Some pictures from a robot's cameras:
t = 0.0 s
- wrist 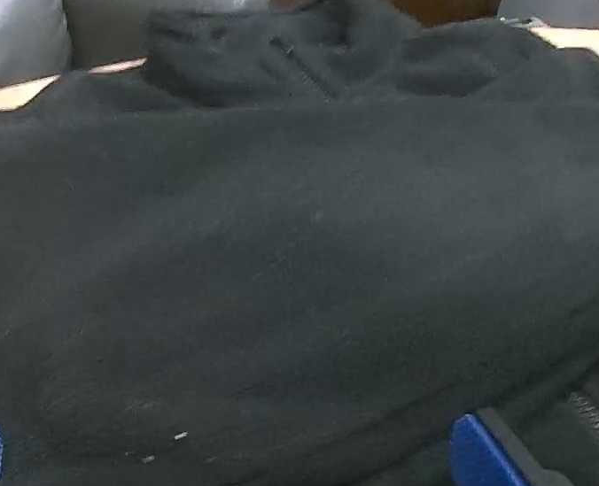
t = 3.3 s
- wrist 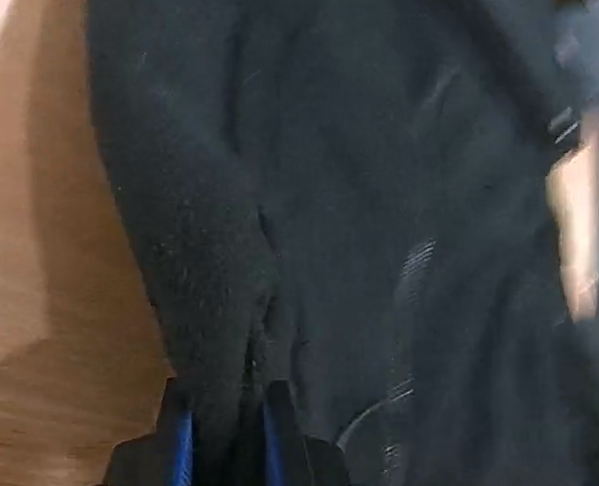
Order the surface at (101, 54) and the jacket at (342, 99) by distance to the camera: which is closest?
surface at (101, 54)

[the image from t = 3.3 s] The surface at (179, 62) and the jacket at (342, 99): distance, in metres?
0.074

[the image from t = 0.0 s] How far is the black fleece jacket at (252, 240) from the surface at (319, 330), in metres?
0.045

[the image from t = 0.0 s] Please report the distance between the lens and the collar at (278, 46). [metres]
0.374

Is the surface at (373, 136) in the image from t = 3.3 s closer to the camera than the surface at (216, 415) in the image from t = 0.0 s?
no

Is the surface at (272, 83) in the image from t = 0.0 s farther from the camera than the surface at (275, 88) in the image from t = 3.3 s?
yes

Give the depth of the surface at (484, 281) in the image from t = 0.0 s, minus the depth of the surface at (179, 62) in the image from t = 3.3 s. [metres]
0.034

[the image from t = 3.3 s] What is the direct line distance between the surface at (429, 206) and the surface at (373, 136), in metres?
0.047

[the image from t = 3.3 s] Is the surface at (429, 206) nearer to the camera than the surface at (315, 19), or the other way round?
surface at (315, 19)

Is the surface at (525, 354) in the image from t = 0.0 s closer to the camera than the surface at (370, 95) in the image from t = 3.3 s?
yes

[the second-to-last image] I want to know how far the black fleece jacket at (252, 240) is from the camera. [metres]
0.198

